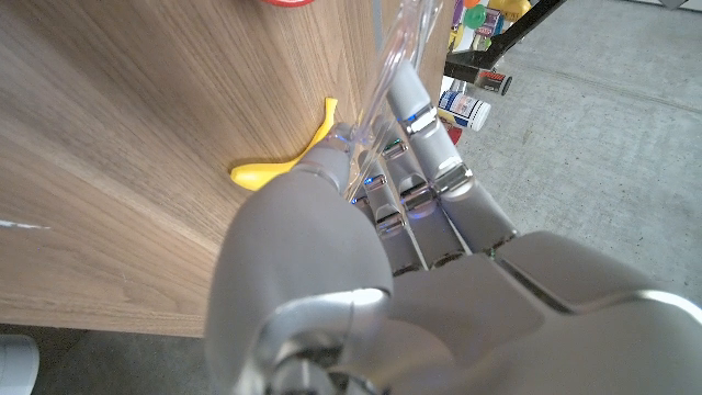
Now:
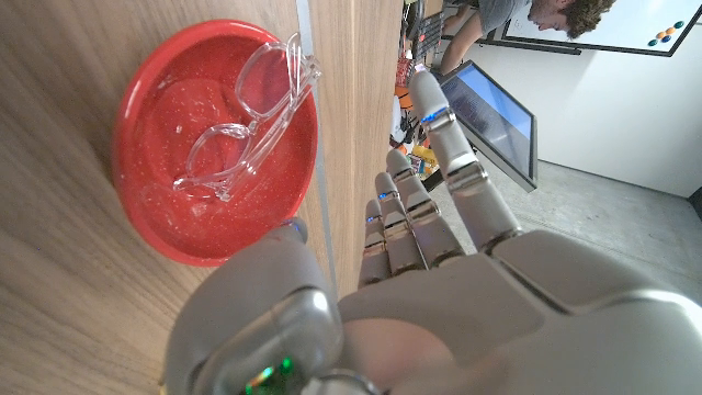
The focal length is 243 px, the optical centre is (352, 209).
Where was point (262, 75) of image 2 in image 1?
out of view
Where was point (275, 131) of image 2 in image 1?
out of view
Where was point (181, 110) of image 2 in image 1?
out of view
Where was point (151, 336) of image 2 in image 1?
[211, 113]
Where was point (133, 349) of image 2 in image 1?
[197, 120]
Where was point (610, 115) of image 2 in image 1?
out of view
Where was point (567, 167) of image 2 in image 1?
out of view
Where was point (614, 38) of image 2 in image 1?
out of view
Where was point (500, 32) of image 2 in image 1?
out of view
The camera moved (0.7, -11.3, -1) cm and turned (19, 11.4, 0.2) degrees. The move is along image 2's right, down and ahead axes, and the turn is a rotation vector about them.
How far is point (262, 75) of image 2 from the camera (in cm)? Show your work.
In image 1: out of view, so can't triangulate
Depth by eye ≈ 20.3 cm
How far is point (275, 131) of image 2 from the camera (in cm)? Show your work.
In image 1: out of view, so can't triangulate
Depth by eye ≈ 19.1 cm
